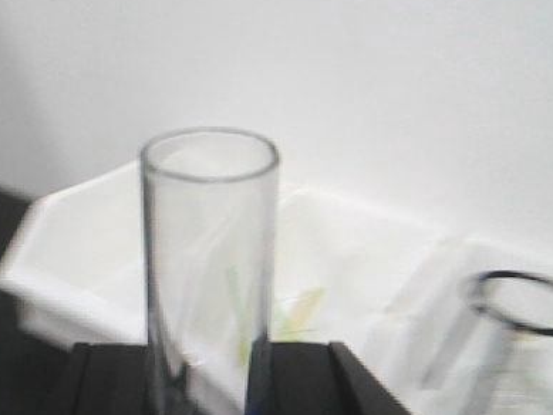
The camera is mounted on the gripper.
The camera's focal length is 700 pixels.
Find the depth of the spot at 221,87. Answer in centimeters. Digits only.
69.6

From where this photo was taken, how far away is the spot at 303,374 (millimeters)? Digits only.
103

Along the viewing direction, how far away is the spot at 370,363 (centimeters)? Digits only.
47.1

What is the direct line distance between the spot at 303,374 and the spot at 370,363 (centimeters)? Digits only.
38.1

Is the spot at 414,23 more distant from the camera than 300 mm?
yes

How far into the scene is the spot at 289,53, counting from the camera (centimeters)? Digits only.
65.5

